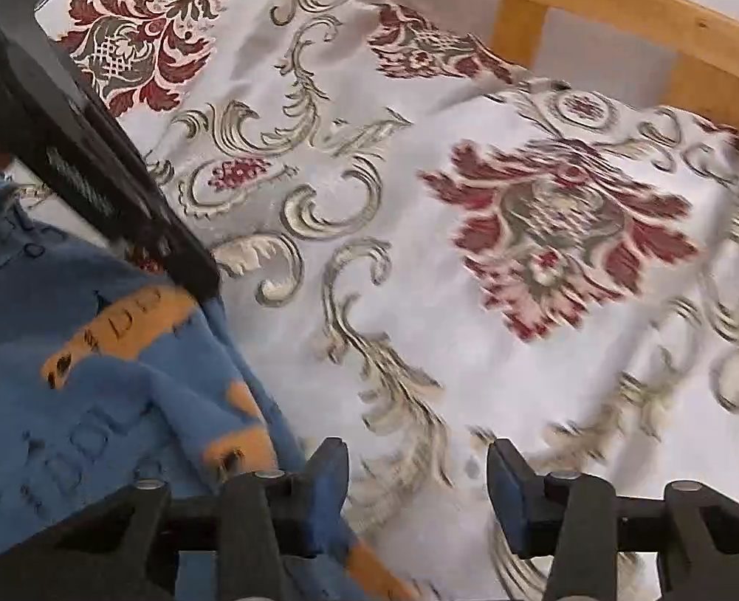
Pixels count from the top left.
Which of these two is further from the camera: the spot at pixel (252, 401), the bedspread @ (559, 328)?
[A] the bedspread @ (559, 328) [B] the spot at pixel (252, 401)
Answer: [A]
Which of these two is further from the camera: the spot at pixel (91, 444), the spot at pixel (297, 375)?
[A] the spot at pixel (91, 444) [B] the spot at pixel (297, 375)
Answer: [B]
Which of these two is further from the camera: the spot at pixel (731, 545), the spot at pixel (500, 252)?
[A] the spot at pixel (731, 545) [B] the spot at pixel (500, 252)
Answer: [B]
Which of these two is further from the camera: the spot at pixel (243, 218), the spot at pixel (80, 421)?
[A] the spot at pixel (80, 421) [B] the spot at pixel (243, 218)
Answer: [B]
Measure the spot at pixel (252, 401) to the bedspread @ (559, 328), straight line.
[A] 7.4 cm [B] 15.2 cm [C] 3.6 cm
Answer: [B]
